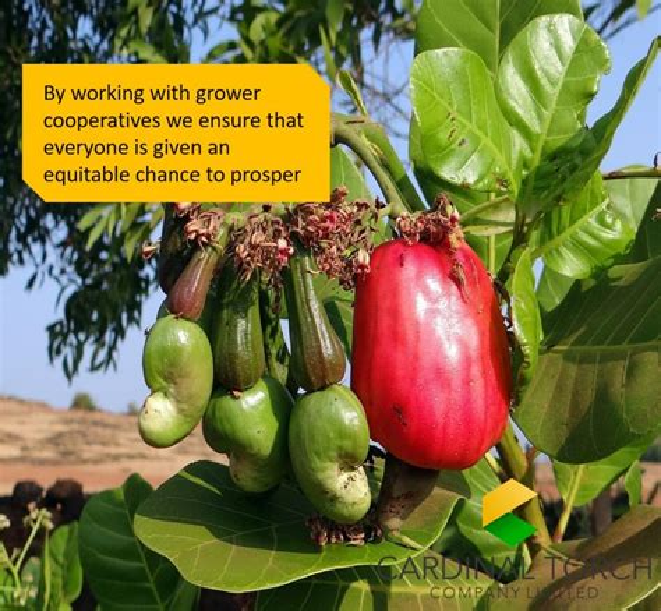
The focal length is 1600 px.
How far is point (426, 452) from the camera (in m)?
0.455
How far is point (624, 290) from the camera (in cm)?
51.6
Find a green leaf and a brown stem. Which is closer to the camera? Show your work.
Green leaf: at (258, 532), depth ≈ 49.4 cm
Brown stem: at (526, 479), depth ≈ 56.7 cm
Comparison: 49.4 < 56.7
Closer to the camera: green leaf
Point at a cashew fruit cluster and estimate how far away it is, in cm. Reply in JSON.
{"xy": [301, 384], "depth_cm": 45.1}
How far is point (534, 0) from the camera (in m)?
0.555
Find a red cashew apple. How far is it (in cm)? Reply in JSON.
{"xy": [430, 353], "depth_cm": 45.3}
